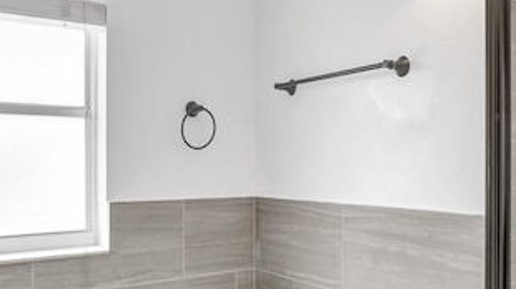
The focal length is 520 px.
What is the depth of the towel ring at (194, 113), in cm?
211.3
